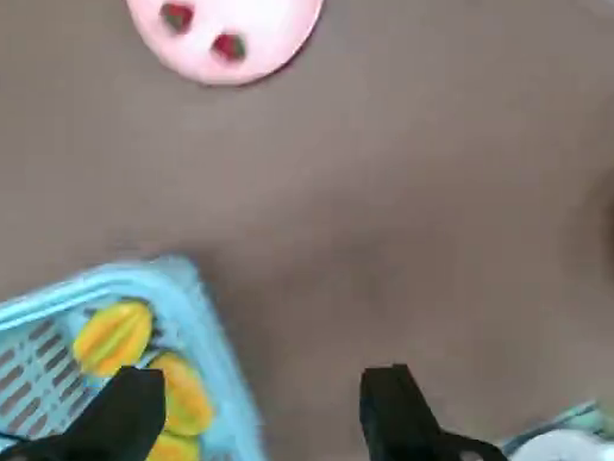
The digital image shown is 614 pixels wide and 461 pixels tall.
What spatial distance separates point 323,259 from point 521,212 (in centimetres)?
24.5

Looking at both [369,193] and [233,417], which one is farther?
[369,193]

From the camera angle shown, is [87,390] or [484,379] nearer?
[87,390]

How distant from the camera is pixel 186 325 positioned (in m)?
0.37

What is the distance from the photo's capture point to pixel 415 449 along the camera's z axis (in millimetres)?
97

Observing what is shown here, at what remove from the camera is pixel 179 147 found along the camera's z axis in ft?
1.68

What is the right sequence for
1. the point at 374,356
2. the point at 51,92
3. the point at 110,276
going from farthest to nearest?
the point at 374,356
the point at 51,92
the point at 110,276

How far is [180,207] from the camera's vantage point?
0.53 m

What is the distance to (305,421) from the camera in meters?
0.60

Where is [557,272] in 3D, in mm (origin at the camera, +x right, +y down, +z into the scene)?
(311, 52, 575)

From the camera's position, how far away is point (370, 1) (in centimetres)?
49.4

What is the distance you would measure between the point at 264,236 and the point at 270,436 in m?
0.27

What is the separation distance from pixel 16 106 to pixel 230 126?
0.768ft

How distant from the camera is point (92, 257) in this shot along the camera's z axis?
0.53 m

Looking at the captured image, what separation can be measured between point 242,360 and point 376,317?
0.577 ft

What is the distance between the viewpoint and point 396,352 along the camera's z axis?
1.918 feet

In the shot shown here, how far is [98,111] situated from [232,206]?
0.18 metres

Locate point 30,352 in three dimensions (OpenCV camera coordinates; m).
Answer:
(-0.286, 0.125, 0.465)

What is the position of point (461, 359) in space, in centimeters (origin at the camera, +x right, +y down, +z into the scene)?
(19.7, 16.5, 59.3)

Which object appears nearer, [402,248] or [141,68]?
[141,68]

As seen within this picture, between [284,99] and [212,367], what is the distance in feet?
0.97

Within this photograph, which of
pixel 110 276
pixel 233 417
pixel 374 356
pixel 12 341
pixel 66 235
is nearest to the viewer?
pixel 110 276

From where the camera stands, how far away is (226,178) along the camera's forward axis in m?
0.52
